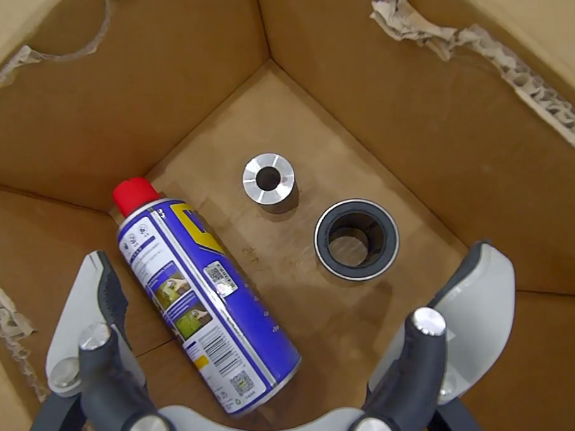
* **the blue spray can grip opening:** 60 mm
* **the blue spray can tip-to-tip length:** 195 mm
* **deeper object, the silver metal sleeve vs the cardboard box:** the silver metal sleeve
